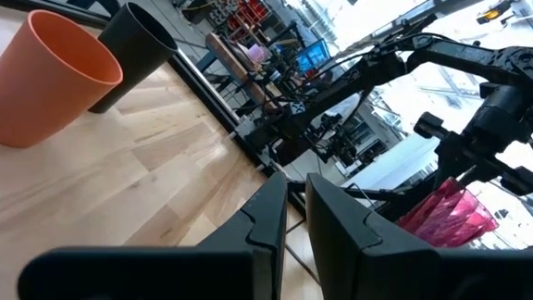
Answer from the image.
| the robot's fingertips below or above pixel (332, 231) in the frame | above |
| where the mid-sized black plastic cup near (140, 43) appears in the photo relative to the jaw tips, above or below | above |
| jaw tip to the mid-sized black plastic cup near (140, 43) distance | 30 centimeters |
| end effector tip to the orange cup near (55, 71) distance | 21 centimeters |
